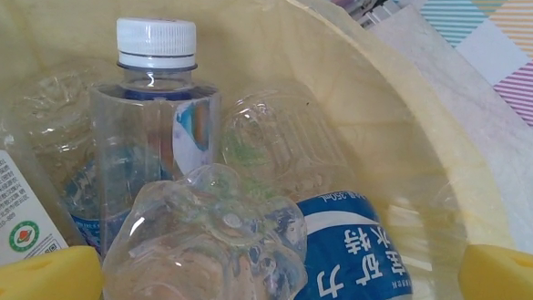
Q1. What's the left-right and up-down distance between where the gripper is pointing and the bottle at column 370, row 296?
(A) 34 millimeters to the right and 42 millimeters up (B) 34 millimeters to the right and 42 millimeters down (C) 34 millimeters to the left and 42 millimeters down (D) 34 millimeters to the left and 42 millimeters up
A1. B

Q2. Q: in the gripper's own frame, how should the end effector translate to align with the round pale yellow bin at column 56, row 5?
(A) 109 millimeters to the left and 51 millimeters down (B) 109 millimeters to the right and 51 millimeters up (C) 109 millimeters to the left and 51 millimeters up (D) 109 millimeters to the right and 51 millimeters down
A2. C

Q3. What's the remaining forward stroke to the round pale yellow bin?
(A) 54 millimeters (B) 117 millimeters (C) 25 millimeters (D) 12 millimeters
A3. B

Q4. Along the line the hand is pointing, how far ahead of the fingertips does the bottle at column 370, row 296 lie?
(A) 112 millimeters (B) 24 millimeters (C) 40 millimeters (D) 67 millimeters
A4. B

